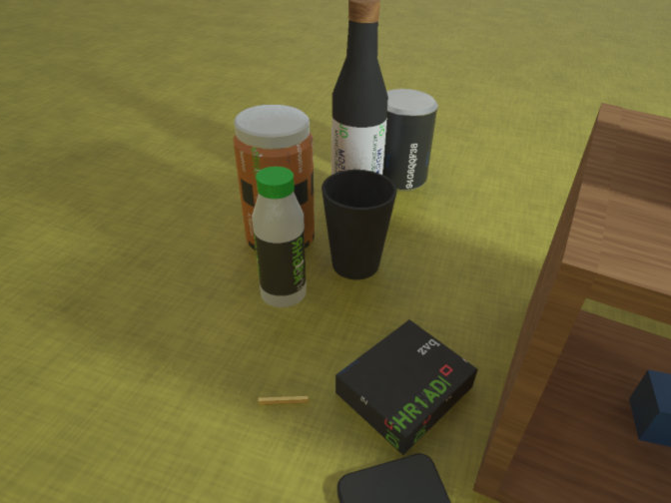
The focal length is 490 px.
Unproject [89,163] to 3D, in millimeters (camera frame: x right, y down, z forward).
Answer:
(-320, -116, 677)

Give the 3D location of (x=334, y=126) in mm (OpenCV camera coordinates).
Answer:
(-1, -136, 535)

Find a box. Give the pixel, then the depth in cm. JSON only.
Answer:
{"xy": [404, 384], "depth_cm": 37.4}

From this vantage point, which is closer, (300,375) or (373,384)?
(373,384)

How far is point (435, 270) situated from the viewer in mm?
515

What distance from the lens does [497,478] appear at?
1.032 ft

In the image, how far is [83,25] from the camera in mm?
1150

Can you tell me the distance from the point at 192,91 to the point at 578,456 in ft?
2.628

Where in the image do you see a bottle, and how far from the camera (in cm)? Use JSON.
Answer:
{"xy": [279, 239], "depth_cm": 42.1}

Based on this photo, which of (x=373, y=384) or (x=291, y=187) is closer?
(x=373, y=384)

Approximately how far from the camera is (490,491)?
32.6 cm

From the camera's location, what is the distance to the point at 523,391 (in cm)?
25.9

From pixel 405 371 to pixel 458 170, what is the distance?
0.383m

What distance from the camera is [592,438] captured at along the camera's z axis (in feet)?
1.145

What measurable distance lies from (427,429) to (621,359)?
0.184m

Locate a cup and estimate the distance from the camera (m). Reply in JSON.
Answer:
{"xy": [357, 225], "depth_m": 0.449}

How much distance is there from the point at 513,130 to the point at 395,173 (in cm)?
29.4

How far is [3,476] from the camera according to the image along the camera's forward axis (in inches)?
13.79

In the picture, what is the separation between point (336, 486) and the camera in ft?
1.095
